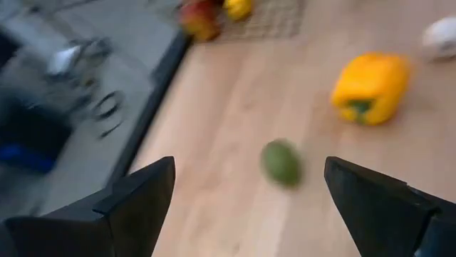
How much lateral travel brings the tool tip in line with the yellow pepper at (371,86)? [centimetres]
Something like 14.2 cm right.
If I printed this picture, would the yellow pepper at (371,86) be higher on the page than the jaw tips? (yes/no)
Yes.
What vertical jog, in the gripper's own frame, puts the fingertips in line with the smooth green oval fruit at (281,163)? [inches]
It's 3.0 in down in the gripper's frame.
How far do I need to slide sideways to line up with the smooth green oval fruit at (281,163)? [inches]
About 2.0 in right.
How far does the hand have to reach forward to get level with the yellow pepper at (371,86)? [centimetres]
It's 15.3 cm.
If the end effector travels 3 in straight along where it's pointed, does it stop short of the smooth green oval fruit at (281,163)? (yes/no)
yes
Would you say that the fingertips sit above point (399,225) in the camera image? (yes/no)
Yes.
